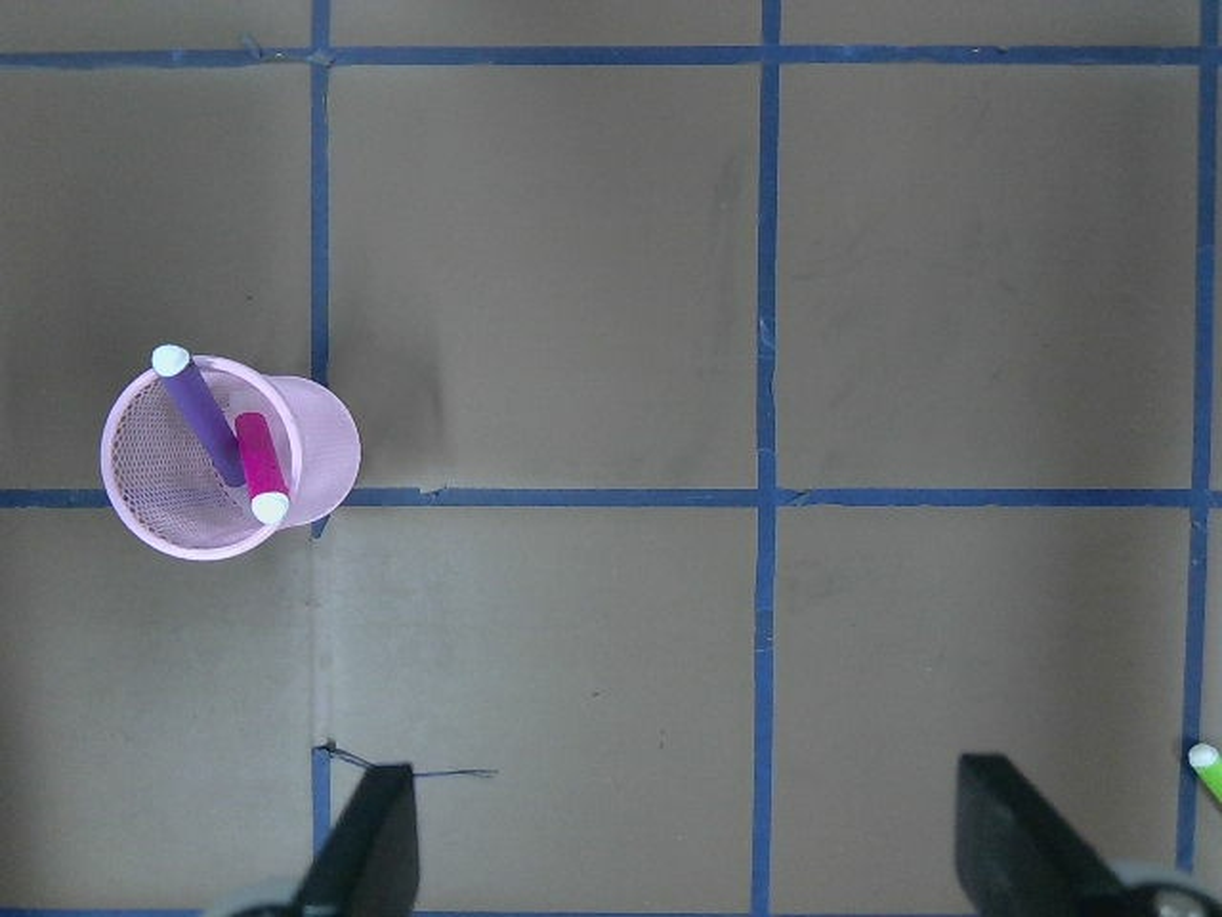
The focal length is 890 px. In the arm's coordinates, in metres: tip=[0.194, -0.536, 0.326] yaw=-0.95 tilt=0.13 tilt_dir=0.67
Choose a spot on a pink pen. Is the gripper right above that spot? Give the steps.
Pink pen: at (264, 482)
Going straight down, the gripper lands at: (644, 575)
Error right in the picture ≈ -0.164 m
Error up in the picture ≈ 0.056 m
Picture right, in the arm's axes = (cos(yaw), sin(yaw)) = (cos(-0.95), sin(-0.95)) = (0.582, -0.813)
Picture up, in the arm's axes = (-sin(yaw), cos(yaw)) = (0.813, 0.582)
Move = error right · picture right + error up · picture up = -0.164 · (0.582, -0.813) + 0.056 · (0.813, 0.582) = (-0.050, 0.166) m
Goal = tip + move = (0.194, -0.536) + (-0.050, 0.166) = (0.144, -0.370) m
Length of the move = √((-0.050)² + 0.166²) = 0.173 m
Lined up (within 0.02 m)? 0.173 ≥ 0.02, so no
